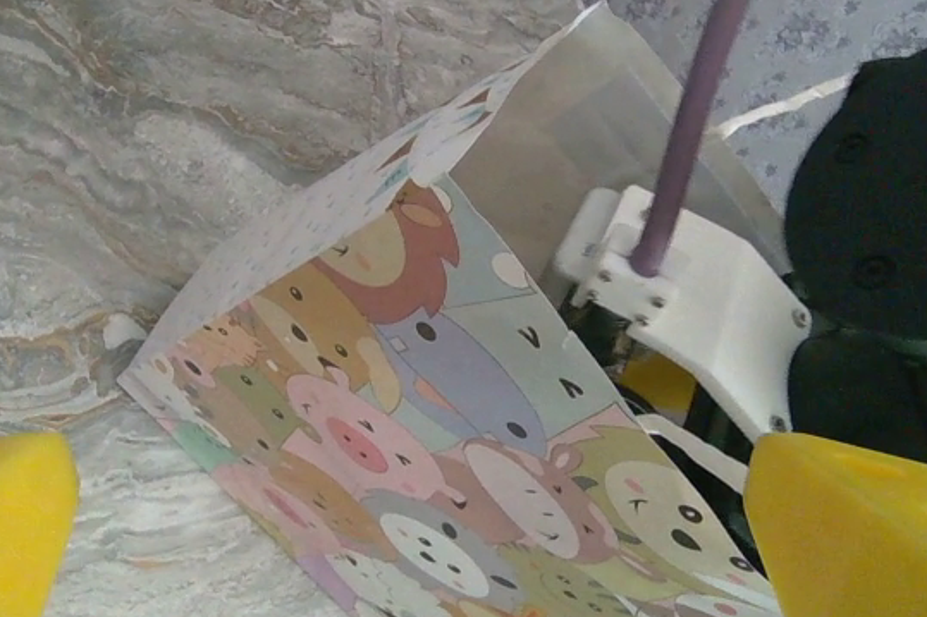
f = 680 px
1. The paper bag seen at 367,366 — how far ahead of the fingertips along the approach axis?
0.092 metres
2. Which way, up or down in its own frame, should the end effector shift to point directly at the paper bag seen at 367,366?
down
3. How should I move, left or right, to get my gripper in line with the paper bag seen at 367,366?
left
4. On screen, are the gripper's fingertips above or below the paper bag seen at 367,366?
below
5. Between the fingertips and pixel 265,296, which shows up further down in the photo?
the fingertips
